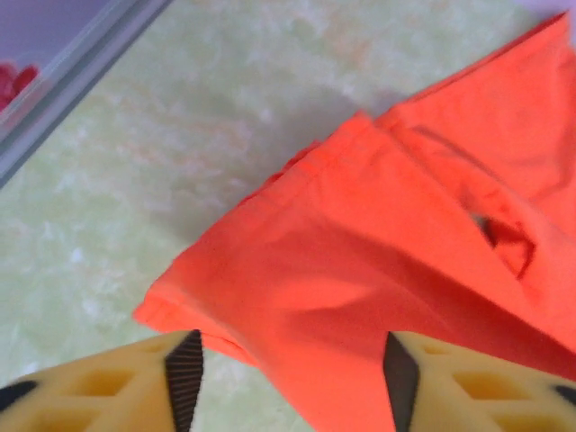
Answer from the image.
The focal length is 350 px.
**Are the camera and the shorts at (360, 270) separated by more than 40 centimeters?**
No.

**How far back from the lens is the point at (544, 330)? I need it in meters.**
0.299 meters.

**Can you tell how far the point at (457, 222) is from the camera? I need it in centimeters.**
30.3 centimeters.

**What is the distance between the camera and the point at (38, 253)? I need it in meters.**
0.264 meters.

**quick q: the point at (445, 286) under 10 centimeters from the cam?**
No.

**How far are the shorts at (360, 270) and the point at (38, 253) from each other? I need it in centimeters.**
24.7 centimeters.

